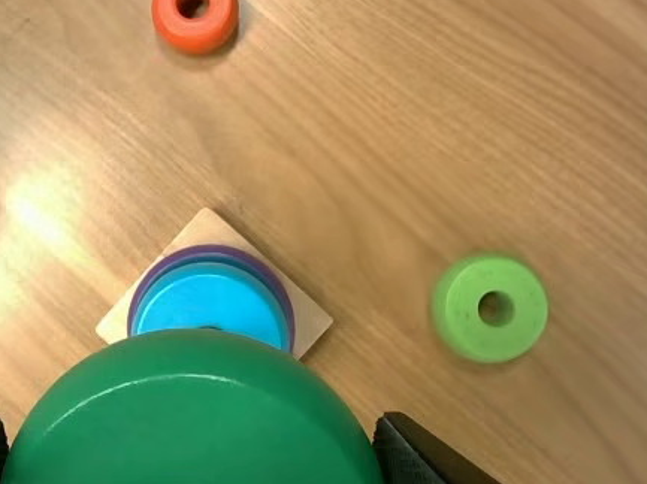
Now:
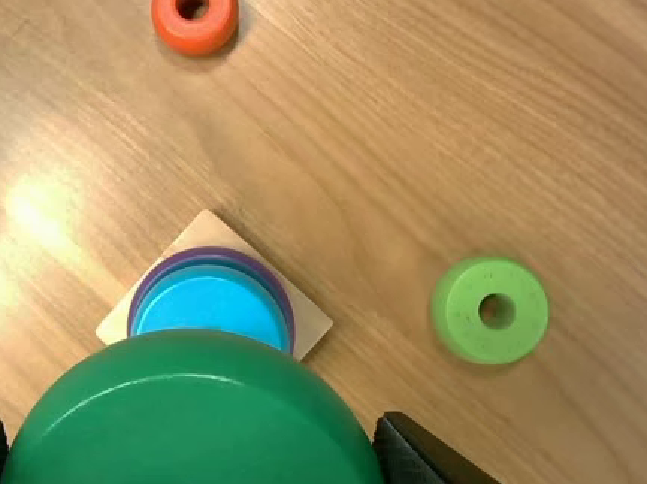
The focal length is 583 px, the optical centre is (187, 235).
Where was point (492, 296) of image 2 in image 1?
[491, 294]
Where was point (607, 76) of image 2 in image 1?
[606, 75]
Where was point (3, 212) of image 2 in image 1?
[4, 210]
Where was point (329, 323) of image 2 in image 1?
[329, 321]
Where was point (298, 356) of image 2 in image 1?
[297, 354]
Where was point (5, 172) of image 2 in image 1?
[6, 170]
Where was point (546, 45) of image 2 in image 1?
[545, 44]
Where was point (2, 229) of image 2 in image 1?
[2, 227]
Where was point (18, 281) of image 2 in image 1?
[19, 279]
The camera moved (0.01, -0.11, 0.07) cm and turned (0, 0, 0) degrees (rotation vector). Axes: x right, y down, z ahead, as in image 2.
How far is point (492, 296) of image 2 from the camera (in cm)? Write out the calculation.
Match in image 1: (491, 294)
Lens distortion: small
With the camera's turn undone = (491, 294) rotated by (0, 0, 0) degrees = (491, 294)
Disparity in y = 294 - 296 = -2 px, too small to triangulate
Estimated depth ~ 28.0 cm
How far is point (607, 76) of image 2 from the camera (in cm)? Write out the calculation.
Match in image 1: (606, 75)
Lens distortion: too large to triangulate
Estimated depth ~ 28.8 cm
